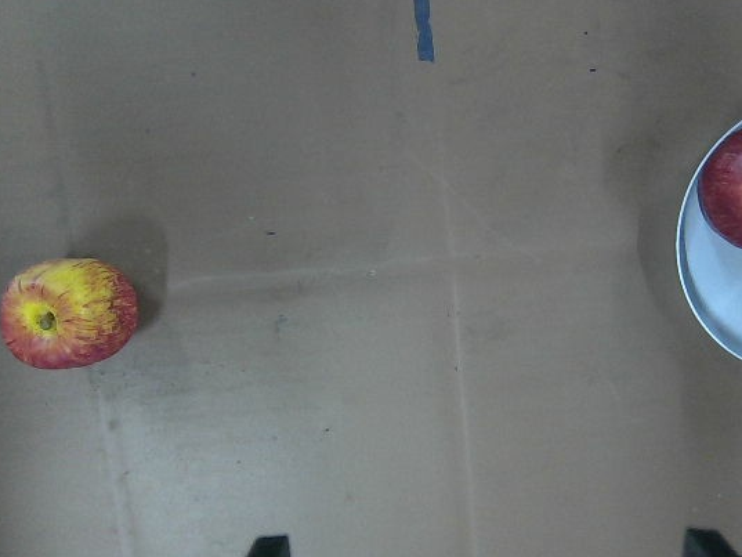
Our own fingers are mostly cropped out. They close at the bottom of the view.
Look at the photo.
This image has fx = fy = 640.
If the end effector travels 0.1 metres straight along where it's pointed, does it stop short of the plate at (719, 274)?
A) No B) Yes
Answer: B) Yes
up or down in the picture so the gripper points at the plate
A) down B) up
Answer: B) up
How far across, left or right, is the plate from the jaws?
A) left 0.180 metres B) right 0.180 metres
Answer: B) right 0.180 metres
